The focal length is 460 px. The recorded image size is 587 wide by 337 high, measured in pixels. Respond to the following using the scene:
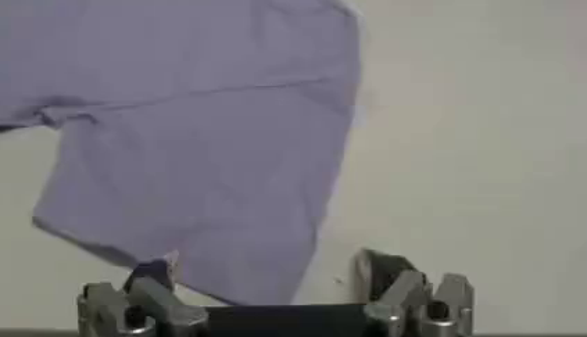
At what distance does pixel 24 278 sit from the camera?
210 mm

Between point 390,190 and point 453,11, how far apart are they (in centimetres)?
26.3

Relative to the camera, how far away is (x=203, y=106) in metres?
0.312

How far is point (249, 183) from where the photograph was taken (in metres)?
0.262

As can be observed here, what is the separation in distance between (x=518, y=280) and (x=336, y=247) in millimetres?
88

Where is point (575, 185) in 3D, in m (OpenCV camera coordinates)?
(0.167, 0.010, 0.284)

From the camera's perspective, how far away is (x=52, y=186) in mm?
248

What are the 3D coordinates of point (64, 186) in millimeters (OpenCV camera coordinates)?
(-129, 10, 249)

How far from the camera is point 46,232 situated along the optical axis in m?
0.229

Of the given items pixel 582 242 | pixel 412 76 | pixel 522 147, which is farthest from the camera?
pixel 412 76

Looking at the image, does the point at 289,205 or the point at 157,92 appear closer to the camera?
the point at 289,205

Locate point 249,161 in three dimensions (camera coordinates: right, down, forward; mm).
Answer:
(-27, -4, 276)

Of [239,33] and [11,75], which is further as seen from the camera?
[239,33]

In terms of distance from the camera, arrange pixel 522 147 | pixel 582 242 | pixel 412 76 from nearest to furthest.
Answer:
pixel 582 242 < pixel 522 147 < pixel 412 76

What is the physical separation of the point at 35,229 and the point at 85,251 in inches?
1.26

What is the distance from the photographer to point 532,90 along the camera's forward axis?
35.8 centimetres

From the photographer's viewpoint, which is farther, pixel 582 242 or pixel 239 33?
pixel 239 33

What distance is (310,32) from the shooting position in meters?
0.396

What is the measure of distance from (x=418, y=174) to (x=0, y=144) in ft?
0.847

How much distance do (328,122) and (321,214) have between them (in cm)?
8.0

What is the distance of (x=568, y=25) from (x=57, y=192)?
456 millimetres

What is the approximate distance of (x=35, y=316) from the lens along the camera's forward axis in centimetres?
19.7

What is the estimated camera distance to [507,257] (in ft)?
0.787
